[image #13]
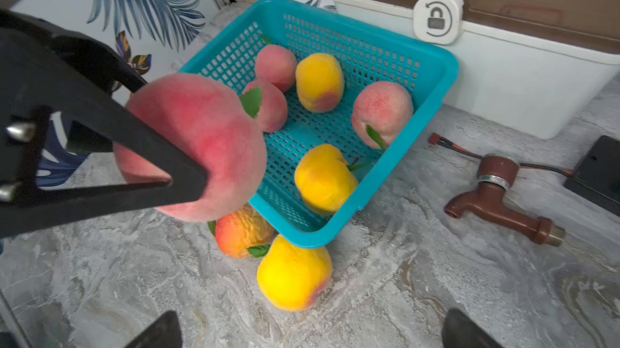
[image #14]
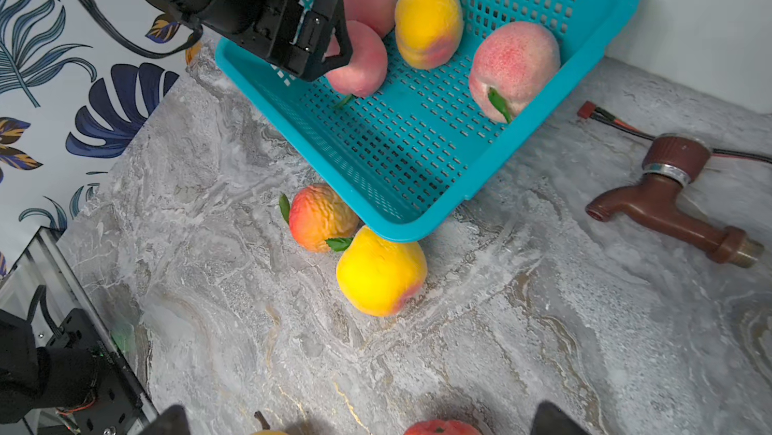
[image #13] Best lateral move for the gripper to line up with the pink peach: left.
